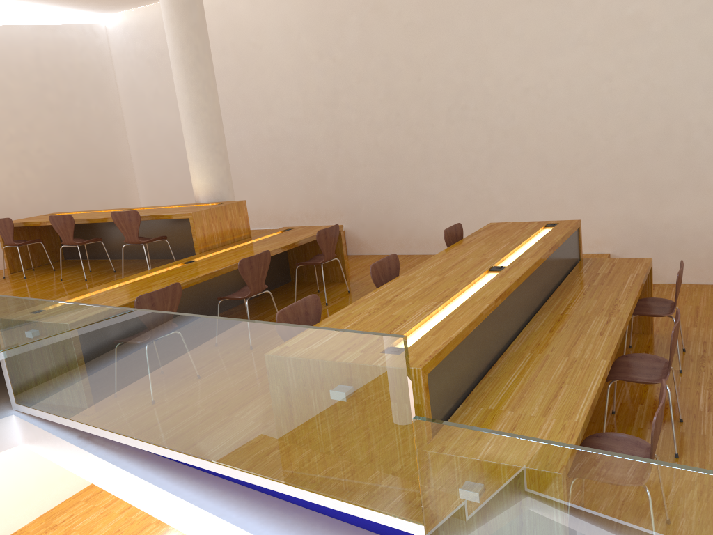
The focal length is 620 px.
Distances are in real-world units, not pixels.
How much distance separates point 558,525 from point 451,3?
5758 mm

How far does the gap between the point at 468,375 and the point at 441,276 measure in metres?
1.00

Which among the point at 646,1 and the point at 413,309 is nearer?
the point at 413,309

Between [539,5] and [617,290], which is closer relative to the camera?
[617,290]

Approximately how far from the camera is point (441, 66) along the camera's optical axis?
6.73 m

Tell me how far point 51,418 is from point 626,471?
11.4 ft

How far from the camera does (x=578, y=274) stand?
4.59 metres

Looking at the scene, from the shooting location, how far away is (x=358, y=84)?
23.9 feet

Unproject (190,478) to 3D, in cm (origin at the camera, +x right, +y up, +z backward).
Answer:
(-91, -116, -340)

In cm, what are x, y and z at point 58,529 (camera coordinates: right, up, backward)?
(-380, -334, -788)

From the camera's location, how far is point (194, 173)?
21.5 ft

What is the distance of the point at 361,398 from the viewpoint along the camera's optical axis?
7.94ft

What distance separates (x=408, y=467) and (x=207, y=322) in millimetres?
1129

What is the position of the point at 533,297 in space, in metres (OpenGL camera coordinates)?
(1.09, -0.18, -3.80)

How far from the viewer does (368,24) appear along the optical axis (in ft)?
23.1

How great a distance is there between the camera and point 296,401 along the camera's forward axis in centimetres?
263

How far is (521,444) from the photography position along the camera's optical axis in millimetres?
2064

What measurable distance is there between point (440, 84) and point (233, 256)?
10.2 feet

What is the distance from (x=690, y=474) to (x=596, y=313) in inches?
78.6

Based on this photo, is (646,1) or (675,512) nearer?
(675,512)

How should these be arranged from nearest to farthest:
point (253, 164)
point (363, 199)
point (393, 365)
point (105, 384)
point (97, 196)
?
point (393, 365) → point (105, 384) → point (363, 199) → point (253, 164) → point (97, 196)

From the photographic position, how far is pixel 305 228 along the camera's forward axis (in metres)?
6.47

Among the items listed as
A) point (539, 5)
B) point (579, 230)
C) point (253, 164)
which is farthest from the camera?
point (253, 164)
